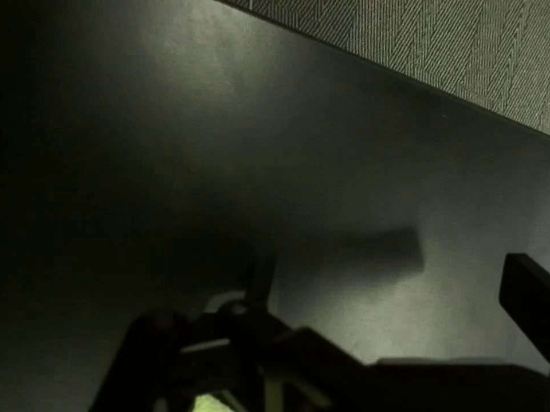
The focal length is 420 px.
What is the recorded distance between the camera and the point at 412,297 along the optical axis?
188 millimetres

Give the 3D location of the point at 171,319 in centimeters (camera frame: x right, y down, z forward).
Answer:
(-2.6, 2.9, 11.0)

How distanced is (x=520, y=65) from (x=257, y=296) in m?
1.31

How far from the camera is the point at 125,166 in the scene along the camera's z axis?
0.16 metres

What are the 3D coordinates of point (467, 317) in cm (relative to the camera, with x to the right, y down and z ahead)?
(9.2, 5.4, 19.4)

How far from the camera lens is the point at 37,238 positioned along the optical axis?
0.16m

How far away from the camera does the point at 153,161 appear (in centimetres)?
16.5

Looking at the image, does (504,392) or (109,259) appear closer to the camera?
(504,392)

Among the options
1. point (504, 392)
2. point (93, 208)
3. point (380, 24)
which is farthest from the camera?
point (380, 24)

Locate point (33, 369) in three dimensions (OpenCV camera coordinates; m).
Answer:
(-0.086, 0.059, 0.159)

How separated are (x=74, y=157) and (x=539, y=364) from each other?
0.23 m

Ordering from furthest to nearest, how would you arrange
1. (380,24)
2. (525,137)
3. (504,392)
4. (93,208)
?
(380,24)
(525,137)
(93,208)
(504,392)

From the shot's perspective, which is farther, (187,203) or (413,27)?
(413,27)

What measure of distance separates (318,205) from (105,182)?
0.273 ft

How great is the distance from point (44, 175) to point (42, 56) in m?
0.04

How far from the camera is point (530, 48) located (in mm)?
1150

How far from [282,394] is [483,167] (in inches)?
5.98

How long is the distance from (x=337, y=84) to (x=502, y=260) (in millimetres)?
117

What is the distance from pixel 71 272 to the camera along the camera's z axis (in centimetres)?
16.1

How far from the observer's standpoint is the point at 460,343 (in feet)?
0.64

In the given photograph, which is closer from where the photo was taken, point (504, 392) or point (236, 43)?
point (504, 392)

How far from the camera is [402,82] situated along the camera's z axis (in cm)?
18.4

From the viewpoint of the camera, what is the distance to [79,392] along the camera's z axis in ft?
0.53
